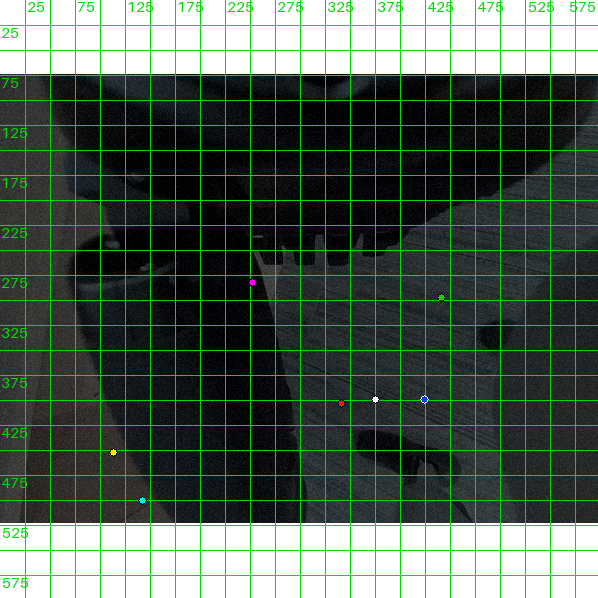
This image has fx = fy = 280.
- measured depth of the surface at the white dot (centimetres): 59.0
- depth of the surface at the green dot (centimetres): 54.2
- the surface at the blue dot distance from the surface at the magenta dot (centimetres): 58.0
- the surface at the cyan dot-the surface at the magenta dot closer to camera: surface at the magenta dot
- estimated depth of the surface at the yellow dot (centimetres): 60.4
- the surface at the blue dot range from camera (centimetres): 55.2
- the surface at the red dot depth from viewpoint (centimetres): 61.8
